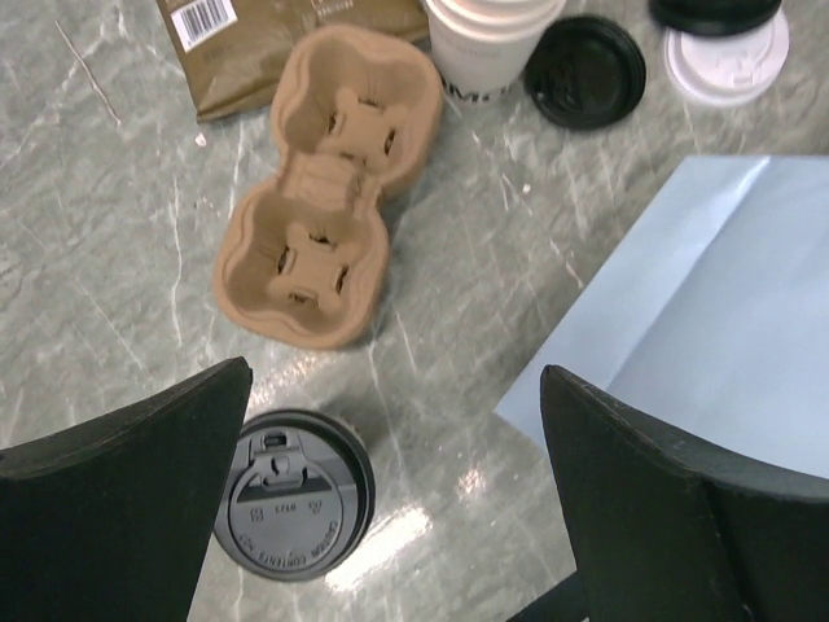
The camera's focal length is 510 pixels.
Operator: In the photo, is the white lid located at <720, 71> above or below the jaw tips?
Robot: above
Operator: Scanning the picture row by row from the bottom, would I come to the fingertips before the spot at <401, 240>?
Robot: yes
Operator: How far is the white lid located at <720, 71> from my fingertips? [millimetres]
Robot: 382 mm
